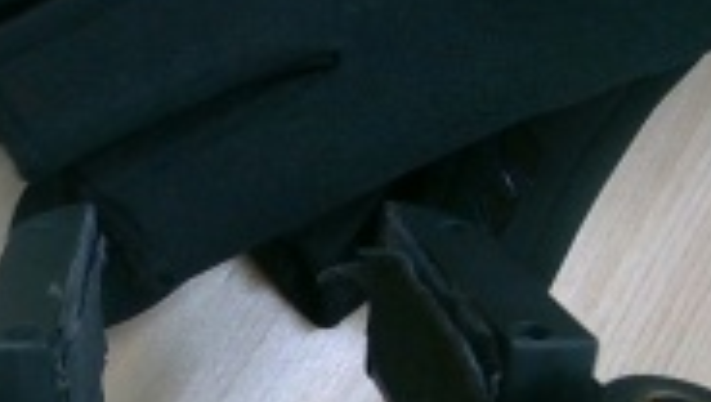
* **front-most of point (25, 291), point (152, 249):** point (25, 291)
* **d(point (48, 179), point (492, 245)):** 3 inches
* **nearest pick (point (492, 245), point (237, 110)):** point (492, 245)
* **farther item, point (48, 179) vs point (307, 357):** point (307, 357)
